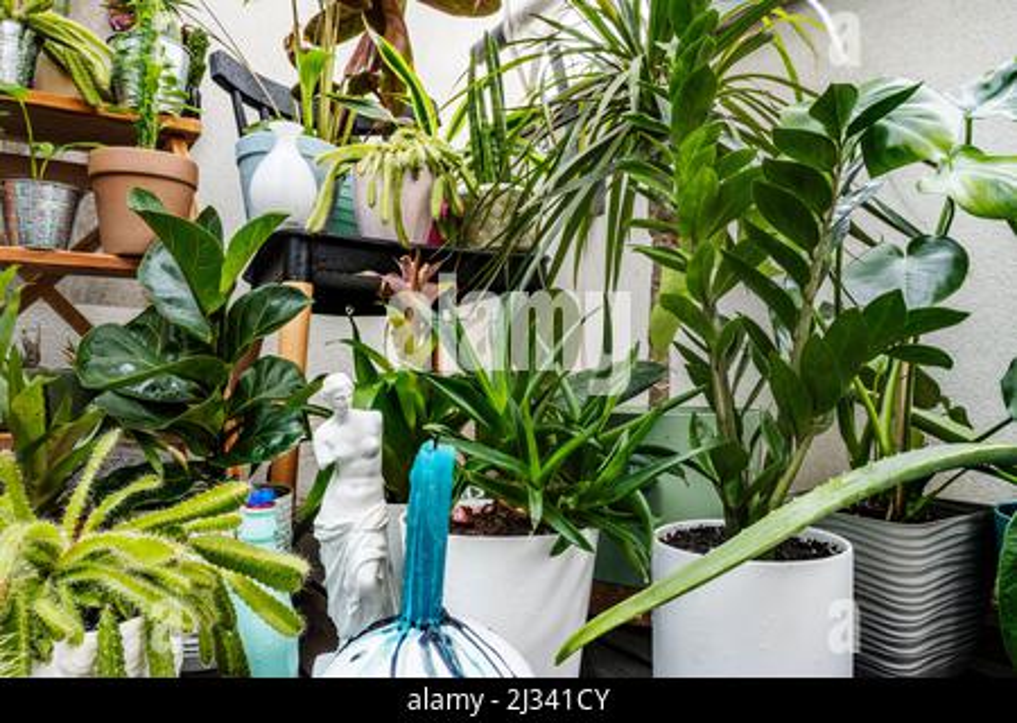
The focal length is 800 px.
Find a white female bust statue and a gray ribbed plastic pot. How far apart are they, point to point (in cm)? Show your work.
White female bust statue: at (353, 514), depth ≈ 76.8 cm
Gray ribbed plastic pot: at (920, 590), depth ≈ 83.9 cm
Gap across the image ≈ 58.7 cm
Depth gap = 83.9 − 76.8 = 7.1 cm
Distance = √(gap across the image² + depth gap²) = √(58.7² + 7.1²) = 59.1 cm
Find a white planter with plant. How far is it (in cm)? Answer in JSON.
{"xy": [545, 480], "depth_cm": 80.4}
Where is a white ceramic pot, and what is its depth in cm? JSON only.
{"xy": [758, 615], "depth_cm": 71.0}
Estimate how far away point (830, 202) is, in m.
0.728
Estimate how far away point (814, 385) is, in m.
0.708
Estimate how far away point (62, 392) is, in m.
0.978
